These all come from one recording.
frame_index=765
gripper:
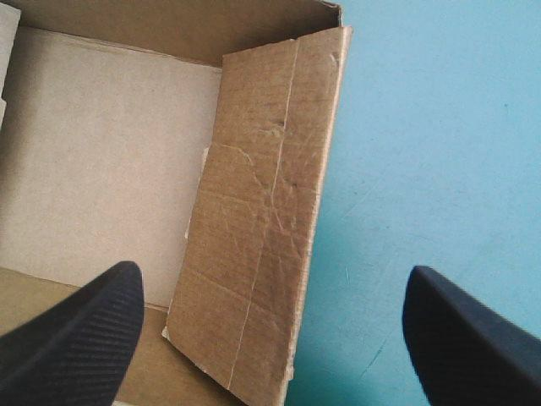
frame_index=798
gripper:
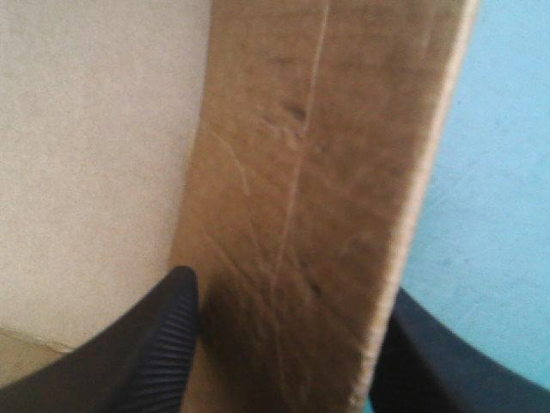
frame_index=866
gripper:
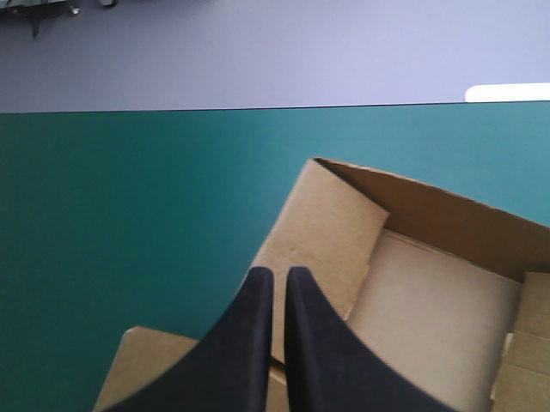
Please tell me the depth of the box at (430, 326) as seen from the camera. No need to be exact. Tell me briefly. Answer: Close to 420 millimetres.
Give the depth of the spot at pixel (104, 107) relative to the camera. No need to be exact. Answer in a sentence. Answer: That's 726 millimetres.
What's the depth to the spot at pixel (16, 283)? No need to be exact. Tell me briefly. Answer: Roughly 525 millimetres from the viewpoint.
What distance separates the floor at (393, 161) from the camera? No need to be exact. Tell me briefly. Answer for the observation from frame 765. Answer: About 291 millimetres from the camera.
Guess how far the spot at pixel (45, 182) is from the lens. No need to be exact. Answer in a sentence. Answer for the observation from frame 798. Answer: It's 175 millimetres away.
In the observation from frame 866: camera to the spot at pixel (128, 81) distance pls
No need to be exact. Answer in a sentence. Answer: It's about 745 millimetres away.
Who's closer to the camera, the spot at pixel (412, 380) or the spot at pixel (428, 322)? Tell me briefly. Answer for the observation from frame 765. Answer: Going with the spot at pixel (428, 322).
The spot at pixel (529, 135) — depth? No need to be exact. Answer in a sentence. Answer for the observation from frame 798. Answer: It's 160 millimetres away.
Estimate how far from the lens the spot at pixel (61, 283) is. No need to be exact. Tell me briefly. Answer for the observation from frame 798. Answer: About 182 millimetres from the camera.
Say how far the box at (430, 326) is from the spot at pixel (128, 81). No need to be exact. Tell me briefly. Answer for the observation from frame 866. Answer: Around 612 millimetres.
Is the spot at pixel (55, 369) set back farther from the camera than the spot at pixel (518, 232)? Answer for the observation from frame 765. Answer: No
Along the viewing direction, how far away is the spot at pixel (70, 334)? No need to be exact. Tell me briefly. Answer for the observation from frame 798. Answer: 185 millimetres or so.
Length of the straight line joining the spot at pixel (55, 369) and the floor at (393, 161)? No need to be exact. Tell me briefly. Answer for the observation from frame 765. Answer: Best guess: 254 millimetres.
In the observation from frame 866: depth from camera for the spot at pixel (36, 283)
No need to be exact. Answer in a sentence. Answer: Its depth is about 520 millimetres.
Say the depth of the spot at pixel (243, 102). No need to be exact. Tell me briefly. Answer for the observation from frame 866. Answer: Looks like 656 millimetres.
